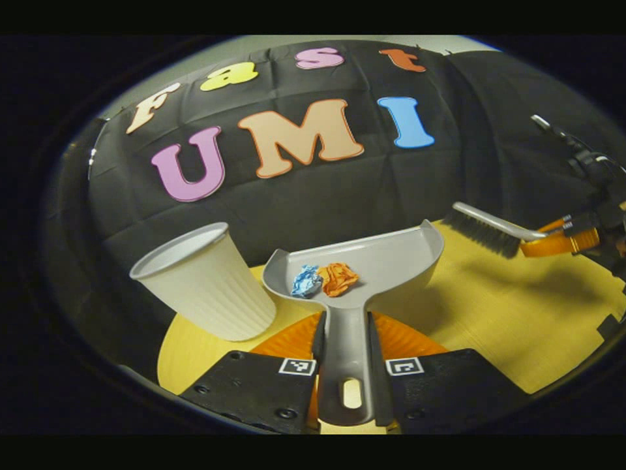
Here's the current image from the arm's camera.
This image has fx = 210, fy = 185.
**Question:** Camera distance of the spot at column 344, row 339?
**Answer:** 11.2 centimetres.

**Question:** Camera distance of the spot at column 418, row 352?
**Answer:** 7.5 centimetres.

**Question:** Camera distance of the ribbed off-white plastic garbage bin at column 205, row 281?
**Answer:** 28.8 centimetres.

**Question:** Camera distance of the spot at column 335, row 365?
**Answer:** 9.2 centimetres.

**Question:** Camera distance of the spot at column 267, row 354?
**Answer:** 8.3 centimetres.

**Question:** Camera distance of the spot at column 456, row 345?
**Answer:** 23.3 centimetres.

